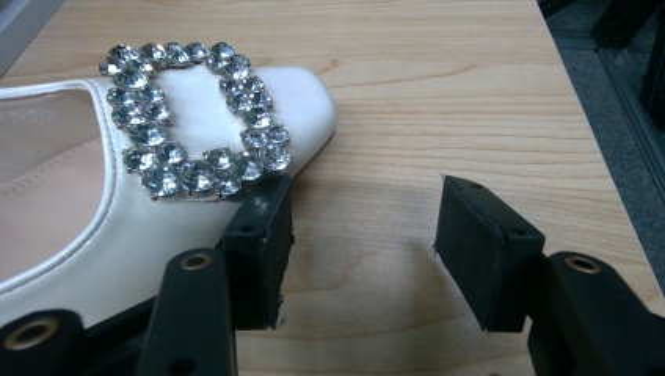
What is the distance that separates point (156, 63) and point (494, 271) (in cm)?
11.1

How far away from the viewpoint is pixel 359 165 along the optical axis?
0.445 feet

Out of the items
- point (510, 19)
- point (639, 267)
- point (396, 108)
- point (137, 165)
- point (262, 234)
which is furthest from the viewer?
point (510, 19)

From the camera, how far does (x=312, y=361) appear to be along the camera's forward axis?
100mm

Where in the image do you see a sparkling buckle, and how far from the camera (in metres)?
[192, 118], 0.102 metres

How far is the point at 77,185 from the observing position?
12.1 centimetres

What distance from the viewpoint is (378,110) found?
150 mm

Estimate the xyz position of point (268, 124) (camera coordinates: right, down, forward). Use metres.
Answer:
(-0.020, -0.020, 0.107)

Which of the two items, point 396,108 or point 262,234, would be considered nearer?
point 262,234

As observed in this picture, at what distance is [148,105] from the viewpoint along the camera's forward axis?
9.4 centimetres

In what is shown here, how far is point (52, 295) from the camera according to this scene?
81 mm

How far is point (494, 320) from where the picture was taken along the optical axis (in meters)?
0.073

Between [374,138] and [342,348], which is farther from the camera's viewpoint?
[374,138]

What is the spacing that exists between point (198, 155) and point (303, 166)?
48 millimetres

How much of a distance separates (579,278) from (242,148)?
3.45 inches

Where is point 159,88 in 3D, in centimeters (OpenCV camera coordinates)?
(-5.0, -2.9, 9.8)

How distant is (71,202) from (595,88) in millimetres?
1119

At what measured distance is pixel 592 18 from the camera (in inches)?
40.55
